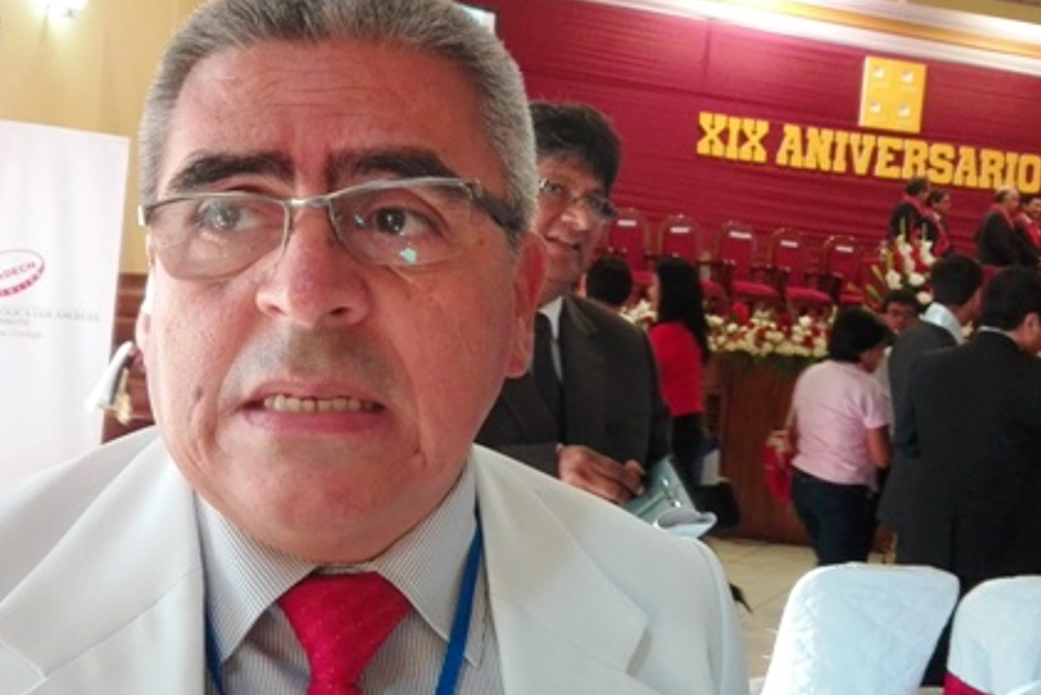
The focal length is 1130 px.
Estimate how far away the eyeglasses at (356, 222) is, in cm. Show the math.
Endpoints: (150, 241), (516, 217)
Physical size ≈ 16.1 cm
Size in pixels = √((516 - 150)² + (241 - 217)²) = 367 px
Distance = focal length · physical size / size in pixels = 1130 · 16.1 / 367 = 49.6 cm
